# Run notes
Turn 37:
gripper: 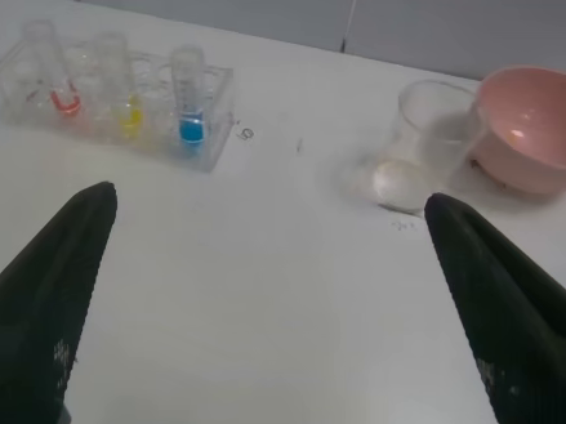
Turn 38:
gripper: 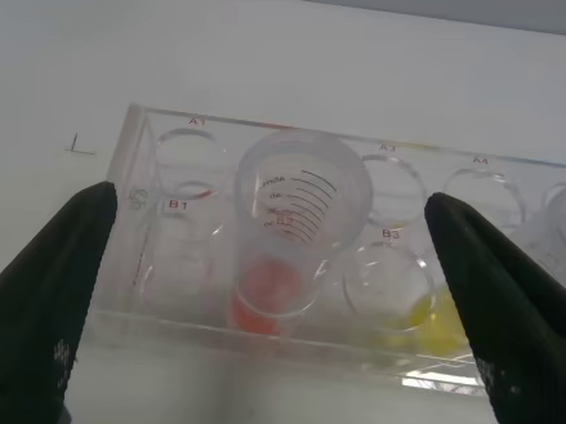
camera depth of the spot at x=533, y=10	315 millimetres
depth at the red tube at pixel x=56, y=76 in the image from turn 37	432 millimetres
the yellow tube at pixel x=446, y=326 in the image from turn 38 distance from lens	198 millimetres
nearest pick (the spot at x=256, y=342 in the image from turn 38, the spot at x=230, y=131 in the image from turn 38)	the spot at x=256, y=342 in the image from turn 38
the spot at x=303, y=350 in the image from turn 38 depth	194 millimetres
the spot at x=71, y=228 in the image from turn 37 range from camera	93 millimetres
